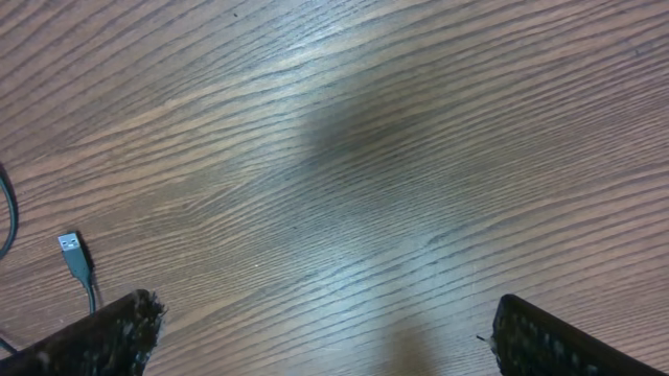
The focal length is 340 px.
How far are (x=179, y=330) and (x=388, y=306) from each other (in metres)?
0.190

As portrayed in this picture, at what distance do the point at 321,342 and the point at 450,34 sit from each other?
26.6 cm

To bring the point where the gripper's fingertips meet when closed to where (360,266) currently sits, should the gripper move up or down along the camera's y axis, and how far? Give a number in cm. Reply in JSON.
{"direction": "down", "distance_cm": 3.0}

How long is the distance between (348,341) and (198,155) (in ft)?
0.669

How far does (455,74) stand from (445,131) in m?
0.038

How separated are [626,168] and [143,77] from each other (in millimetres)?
347

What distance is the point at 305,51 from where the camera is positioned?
22.4 cm

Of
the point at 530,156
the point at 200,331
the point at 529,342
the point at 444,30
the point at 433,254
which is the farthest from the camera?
the point at 200,331

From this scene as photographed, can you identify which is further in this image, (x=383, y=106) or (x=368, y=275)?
(x=368, y=275)

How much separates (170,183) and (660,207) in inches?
14.43

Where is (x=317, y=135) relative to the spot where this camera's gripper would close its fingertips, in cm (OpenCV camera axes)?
(-1.0, -7.1, 14.7)

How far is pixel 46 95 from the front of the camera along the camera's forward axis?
241 millimetres

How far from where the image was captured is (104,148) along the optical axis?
0.252 metres

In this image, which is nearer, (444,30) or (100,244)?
(444,30)

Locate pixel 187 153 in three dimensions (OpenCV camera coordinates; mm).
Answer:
(-107, -25, 251)

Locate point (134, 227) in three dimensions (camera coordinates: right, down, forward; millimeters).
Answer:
(-160, 33, 273)

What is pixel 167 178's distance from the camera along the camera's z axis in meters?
0.258

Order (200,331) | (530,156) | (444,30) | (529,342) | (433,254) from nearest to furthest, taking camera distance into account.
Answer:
1. (529,342)
2. (444,30)
3. (530,156)
4. (433,254)
5. (200,331)

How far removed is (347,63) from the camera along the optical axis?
0.225m

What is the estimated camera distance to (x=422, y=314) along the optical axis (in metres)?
0.289

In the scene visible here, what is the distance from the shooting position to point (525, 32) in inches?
8.42

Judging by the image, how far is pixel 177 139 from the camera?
247mm

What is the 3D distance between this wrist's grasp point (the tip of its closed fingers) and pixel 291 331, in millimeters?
229

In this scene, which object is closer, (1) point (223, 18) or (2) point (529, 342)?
(2) point (529, 342)

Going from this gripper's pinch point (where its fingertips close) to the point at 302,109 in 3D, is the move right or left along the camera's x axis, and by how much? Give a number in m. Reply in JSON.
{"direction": "left", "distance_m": 0.020}

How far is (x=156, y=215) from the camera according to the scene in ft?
0.882

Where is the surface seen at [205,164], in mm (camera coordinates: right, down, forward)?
(-94, -17, 253)
